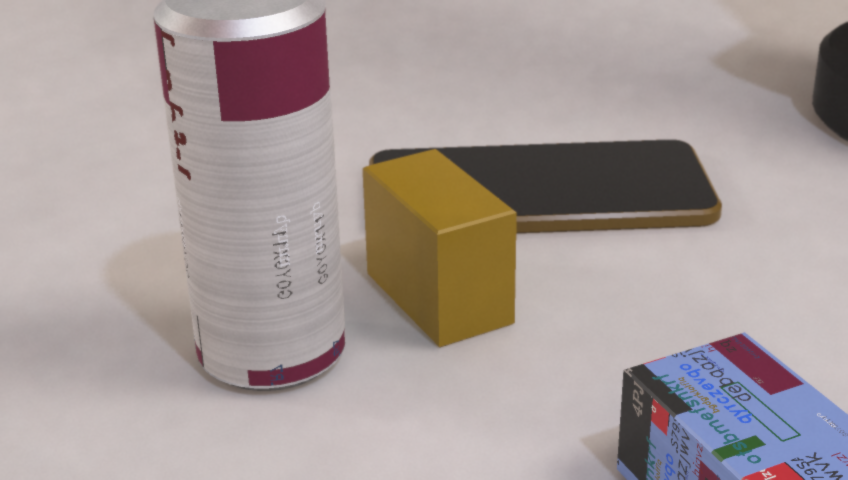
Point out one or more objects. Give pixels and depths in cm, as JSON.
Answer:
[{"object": "phone", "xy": [590, 183], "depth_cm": 56.4}, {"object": "can", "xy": [255, 185], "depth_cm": 40.8}]

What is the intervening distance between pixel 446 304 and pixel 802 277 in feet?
0.481

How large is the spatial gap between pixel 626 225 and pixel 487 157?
0.078m

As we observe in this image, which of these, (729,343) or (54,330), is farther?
(54,330)

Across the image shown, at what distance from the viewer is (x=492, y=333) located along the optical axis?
47.9cm

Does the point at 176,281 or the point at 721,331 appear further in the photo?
the point at 176,281

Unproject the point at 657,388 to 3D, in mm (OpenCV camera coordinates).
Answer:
(68, 43, 382)

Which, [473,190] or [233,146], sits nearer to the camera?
[233,146]

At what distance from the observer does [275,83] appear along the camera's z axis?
39.4 centimetres

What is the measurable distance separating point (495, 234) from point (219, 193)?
0.337 ft

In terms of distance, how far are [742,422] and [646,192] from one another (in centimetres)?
20.1

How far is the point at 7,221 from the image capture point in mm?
562

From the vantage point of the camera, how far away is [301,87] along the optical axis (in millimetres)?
400

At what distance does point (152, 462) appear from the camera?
16.50 inches

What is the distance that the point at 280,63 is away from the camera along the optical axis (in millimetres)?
392

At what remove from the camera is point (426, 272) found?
46.4cm

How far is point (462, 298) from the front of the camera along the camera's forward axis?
0.466m

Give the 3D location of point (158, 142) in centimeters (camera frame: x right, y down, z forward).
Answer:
(-12.7, -4.7, 62.8)
